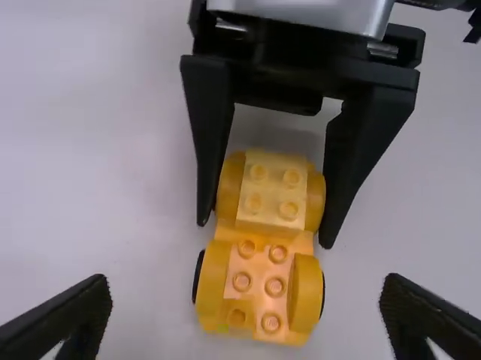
- Distance, please: fingertips to the car.
(1) 10.6 cm (2) 5.2 cm (3) 21.6 cm
- (2) 5.2 cm
